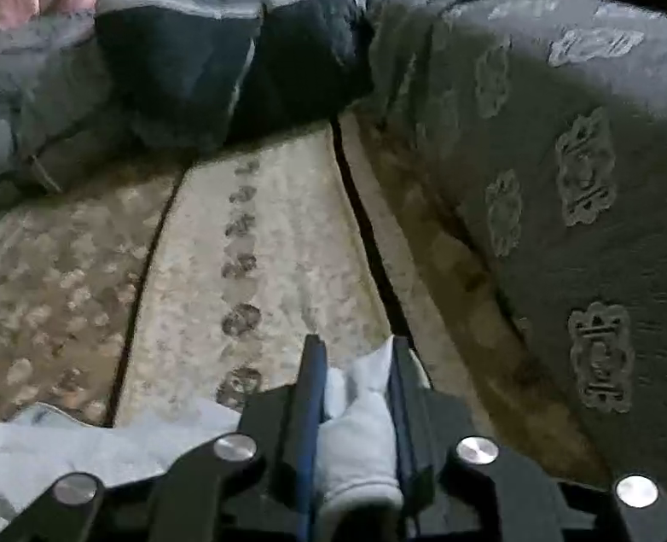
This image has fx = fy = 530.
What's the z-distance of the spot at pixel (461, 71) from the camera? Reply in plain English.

Along the camera's viewing axis, the spot at pixel (461, 71) is 52.4 cm out.

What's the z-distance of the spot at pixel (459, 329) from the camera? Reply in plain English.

Along the camera's viewing axis, the spot at pixel (459, 329) is 43.7 cm out.

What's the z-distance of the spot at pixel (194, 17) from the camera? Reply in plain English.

Along the camera's viewing axis, the spot at pixel (194, 17) is 93.8 cm out.

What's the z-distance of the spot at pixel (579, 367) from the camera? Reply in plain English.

Along the camera's viewing axis, the spot at pixel (579, 367) is 31.9 cm out.

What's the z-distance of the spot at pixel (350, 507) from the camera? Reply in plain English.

Along the camera's viewing axis, the spot at pixel (350, 507) is 8.1 cm out.

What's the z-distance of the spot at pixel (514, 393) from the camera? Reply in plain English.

Along the camera's viewing axis, the spot at pixel (514, 393) is 36.3 cm out.

